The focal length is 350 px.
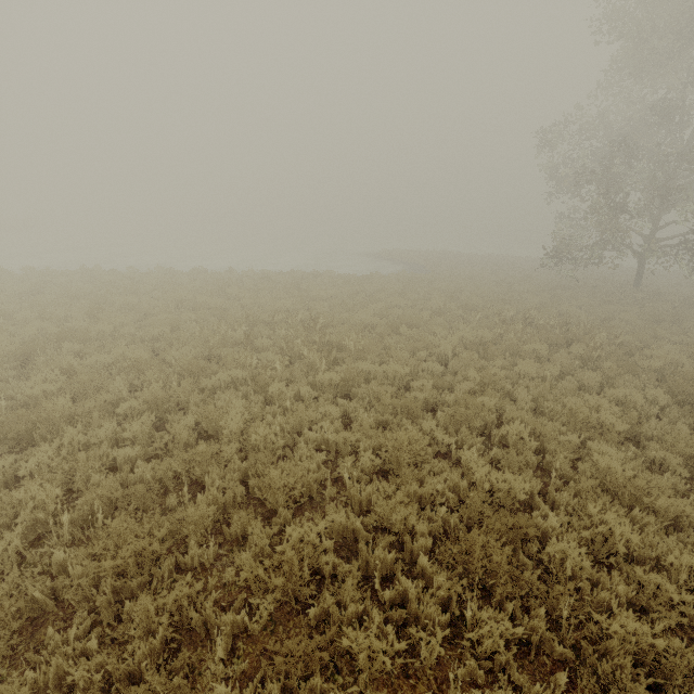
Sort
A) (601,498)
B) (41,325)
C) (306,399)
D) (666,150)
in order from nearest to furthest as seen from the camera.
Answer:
(601,498) → (306,399) → (41,325) → (666,150)

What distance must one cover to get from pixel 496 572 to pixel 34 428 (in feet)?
23.9

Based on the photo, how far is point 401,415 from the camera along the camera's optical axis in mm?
7012

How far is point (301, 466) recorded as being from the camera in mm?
5129

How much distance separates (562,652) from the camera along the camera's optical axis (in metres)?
3.42

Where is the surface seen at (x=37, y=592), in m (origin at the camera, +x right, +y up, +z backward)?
(-3.10, -2.46, -3.47)

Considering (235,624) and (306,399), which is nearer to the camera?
(235,624)

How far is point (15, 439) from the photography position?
607cm

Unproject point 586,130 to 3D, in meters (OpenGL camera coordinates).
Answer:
(15.34, 13.88, -22.27)

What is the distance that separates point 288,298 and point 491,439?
10.8m

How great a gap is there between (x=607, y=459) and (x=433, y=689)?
176 inches

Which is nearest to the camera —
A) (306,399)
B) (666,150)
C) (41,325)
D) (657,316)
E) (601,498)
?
(601,498)

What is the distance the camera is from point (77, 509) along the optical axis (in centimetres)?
451

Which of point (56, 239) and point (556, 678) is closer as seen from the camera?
point (556, 678)

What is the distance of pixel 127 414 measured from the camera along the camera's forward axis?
275 inches

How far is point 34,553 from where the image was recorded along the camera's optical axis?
4.06 meters

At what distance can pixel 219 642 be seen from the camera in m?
3.29

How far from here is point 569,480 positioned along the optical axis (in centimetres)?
592

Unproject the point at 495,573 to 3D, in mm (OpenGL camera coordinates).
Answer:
(1706, -2606, -4000)

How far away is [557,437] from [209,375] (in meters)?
7.53

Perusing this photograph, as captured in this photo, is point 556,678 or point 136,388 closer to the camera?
point 556,678
